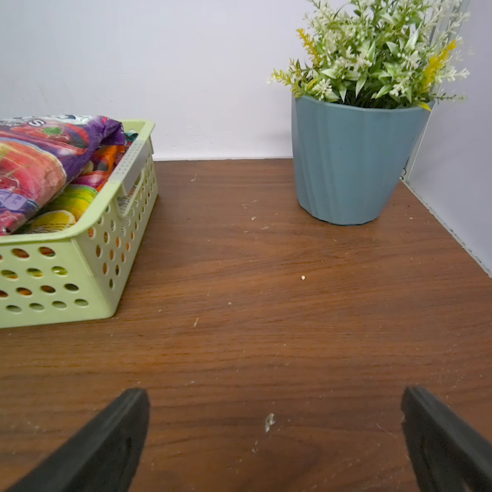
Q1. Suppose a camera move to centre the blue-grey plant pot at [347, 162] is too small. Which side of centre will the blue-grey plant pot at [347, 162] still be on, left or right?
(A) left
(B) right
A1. B

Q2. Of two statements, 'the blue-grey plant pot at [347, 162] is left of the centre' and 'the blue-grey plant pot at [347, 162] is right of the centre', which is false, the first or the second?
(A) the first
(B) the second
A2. A

